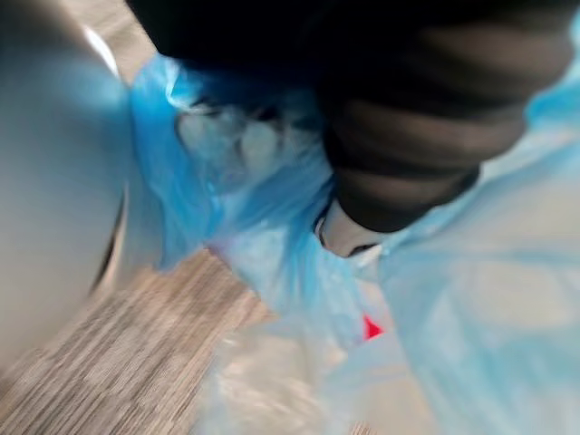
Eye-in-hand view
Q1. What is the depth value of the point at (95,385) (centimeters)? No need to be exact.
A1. 49 centimeters

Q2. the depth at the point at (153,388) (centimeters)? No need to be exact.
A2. 53 centimeters

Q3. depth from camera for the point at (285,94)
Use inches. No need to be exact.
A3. 3 inches

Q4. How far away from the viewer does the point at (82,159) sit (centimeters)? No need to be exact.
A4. 7 centimeters

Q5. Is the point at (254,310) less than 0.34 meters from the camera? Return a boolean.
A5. false

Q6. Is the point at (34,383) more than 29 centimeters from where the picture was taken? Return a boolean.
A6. true

